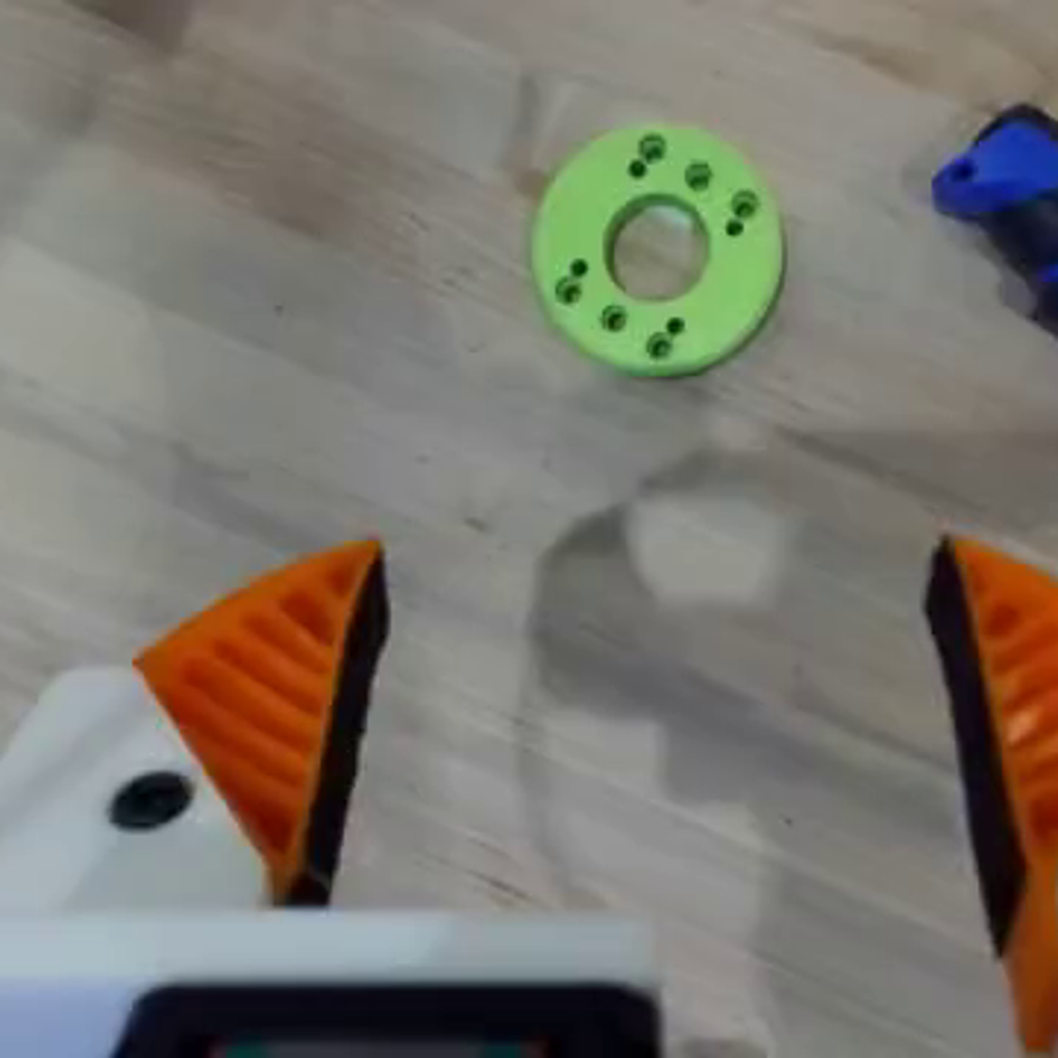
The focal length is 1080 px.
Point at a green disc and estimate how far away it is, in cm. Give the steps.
Location: (642, 166)
Edges: (533, 251), (783, 251)
Span in the image = 783 - 533 = 250 px
Actual span ≈ 8.8 cm
Depth = focal length * actual span / span in the image = 1080 * 8.8 / 250 = 38.0 cm
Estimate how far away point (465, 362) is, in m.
0.405
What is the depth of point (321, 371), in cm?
40.8
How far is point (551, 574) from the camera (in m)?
0.406
